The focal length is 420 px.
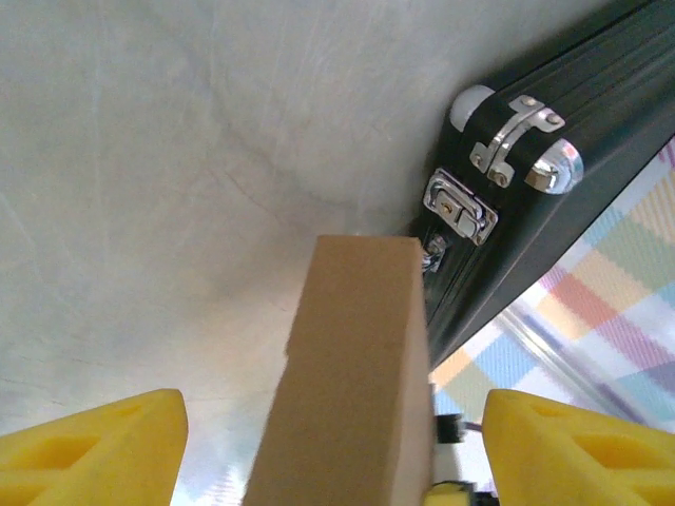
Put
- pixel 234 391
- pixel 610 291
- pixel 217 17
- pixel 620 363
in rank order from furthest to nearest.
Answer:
pixel 620 363 > pixel 610 291 > pixel 234 391 > pixel 217 17

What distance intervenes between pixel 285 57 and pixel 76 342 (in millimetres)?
120

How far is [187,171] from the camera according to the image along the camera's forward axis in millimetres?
123

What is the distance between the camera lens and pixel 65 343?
0.142 metres

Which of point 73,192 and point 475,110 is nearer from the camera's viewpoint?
point 73,192

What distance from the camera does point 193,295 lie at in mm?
172

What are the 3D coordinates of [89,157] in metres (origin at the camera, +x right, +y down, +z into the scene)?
(-0.059, -0.024, 0.101)

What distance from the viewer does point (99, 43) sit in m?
0.085

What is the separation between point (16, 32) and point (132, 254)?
0.071 m

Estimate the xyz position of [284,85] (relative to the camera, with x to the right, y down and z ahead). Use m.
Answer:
(-0.014, -0.051, 0.124)

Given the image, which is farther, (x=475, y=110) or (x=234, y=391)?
(x=234, y=391)

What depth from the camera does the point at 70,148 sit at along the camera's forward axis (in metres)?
0.096

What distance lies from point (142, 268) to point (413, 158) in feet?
0.453

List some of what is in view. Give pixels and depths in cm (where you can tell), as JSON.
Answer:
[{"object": "case", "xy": [559, 211]}, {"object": "box", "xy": [360, 358], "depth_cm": 13.0}]

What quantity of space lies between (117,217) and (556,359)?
0.890 meters

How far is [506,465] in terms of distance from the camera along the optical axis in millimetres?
82

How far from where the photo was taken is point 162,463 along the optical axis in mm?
82

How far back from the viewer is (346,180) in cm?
18.5
